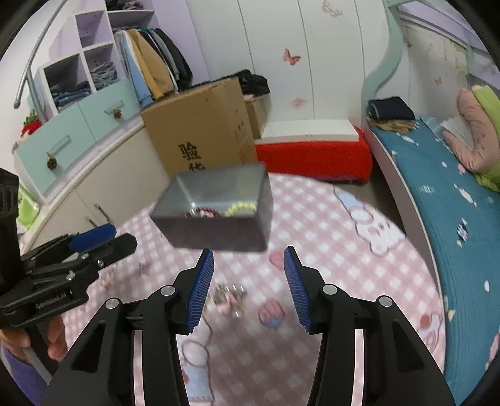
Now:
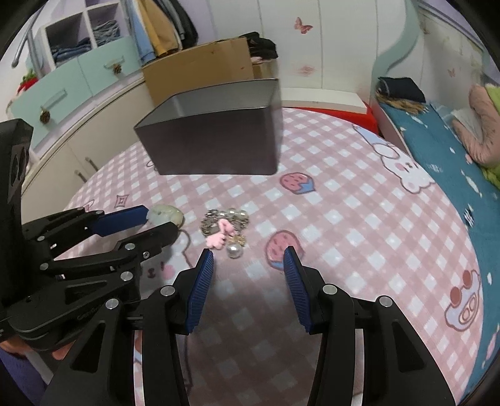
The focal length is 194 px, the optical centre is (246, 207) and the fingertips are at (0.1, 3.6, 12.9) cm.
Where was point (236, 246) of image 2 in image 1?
[239, 312]
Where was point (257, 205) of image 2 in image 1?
[252, 280]
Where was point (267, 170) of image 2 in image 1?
[259, 248]
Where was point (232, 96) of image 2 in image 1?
[229, 178]
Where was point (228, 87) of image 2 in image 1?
[225, 172]
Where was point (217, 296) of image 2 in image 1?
[228, 345]
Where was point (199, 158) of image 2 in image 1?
[206, 237]
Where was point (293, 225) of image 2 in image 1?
[278, 295]
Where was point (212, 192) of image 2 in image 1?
[219, 269]
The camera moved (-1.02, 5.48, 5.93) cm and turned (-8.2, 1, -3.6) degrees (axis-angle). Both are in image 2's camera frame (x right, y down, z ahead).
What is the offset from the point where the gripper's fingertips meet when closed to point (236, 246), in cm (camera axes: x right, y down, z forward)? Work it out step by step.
In image 1: (239, 312)
Lens distortion: too large to triangulate
Estimated depth ≈ 14.1 cm
Right of the camera = (x − centre x) × depth / focal length = (236 − 246) × 14.1 / 194 = -0.7 cm
Down from the camera = (y − centre y) × depth / focal length = (246 − 207) × 14.1 / 194 = 2.8 cm
From the fingertips = (right, down, depth) − fingertips = (-0.7, 2.8, 14.1) − (0.1, 3.6, 12.9) = (-0.8, -0.8, 1.2) cm
Between the fingers? maybe
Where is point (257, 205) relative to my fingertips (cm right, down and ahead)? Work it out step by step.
In image 1: (252, 280)
Lens distortion: too large to triangulate
Estimated depth ≈ 16.2 cm
Right of the camera = (x − centre x) × depth / focal length = (257 − 246) × 16.2 / 194 = 0.9 cm
Down from the camera = (y − centre y) × depth / focal length = (205 − 207) × 16.2 / 194 = -0.2 cm
From the fingertips = (right, down, depth) − fingertips = (0.9, -0.2, 16.2) − (0.1, 3.6, 12.9) = (0.8, -3.8, 3.3) cm
Between the fingers? no
